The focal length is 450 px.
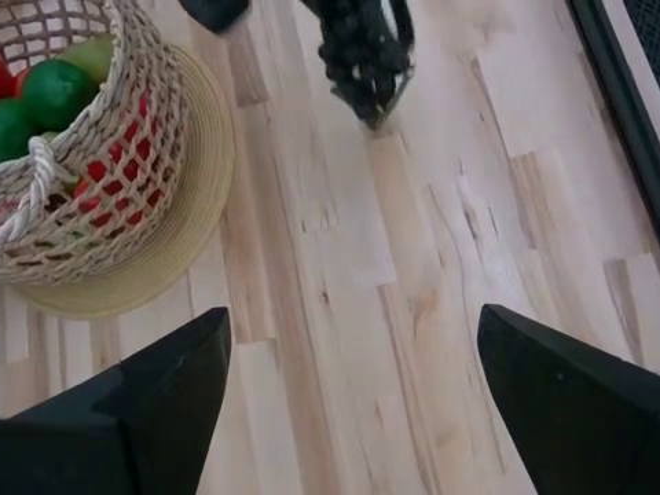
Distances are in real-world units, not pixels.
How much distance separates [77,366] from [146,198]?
0.238 m

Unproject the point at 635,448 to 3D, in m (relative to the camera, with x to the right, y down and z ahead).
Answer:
(0.042, 0.028, 0.062)

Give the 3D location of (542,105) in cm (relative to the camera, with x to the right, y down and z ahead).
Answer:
(20.6, -13.8, 43.9)

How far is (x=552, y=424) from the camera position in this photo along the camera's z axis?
0.079m

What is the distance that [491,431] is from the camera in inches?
15.62

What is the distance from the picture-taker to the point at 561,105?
17.16 inches

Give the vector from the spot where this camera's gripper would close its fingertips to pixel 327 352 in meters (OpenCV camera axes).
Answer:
(-0.009, 0.084, 0.330)

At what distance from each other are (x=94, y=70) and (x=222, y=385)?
47.5 centimetres

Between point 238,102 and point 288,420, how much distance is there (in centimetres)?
35.3

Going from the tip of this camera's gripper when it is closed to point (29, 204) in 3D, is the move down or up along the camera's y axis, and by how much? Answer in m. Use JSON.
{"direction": "up", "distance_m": 0.043}

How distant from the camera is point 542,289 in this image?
1.344 ft

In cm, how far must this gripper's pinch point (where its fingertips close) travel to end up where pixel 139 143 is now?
33.2

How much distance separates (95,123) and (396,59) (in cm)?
24.4

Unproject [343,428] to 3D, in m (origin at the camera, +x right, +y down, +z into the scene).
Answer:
(0.012, 0.172, 0.424)

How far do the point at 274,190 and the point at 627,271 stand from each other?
0.343m

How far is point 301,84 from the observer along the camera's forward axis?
0.500 metres

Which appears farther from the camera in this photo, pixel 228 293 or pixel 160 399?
pixel 228 293

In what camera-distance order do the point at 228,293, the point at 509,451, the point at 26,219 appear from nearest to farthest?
1. the point at 26,219
2. the point at 509,451
3. the point at 228,293

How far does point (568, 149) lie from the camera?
42.7cm

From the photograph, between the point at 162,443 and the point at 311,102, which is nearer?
the point at 162,443

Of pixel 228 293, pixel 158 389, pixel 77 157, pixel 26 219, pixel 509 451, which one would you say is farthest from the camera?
pixel 228 293

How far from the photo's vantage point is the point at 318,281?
1.492 feet

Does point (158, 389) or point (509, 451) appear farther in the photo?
point (509, 451)

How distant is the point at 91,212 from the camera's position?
0.369 m

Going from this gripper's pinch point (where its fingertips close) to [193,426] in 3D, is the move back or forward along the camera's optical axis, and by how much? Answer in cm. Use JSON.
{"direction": "back", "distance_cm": 2.6}

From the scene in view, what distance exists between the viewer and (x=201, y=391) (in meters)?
0.086

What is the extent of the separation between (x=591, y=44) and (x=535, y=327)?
44.5 cm
